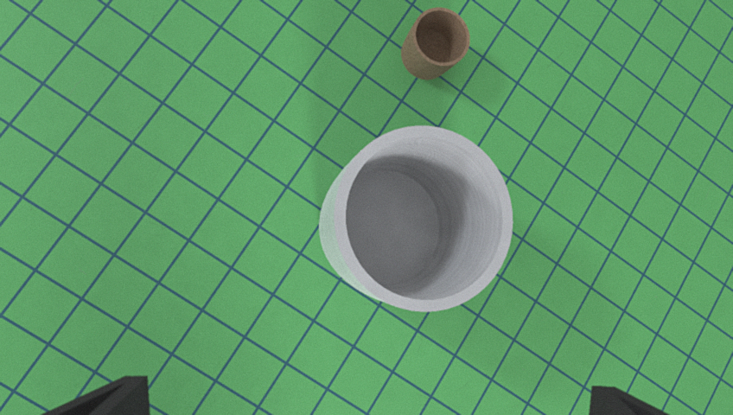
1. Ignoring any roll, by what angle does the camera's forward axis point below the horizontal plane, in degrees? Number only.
77
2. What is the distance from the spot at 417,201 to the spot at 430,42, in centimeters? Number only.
9
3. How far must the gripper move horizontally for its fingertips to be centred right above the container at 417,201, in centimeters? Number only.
6
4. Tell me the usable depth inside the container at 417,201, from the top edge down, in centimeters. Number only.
7
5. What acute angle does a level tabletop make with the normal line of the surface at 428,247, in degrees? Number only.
90
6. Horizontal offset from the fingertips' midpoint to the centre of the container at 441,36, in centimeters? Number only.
15
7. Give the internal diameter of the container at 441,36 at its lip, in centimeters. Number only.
3
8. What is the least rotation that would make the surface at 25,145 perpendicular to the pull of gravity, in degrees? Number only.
0
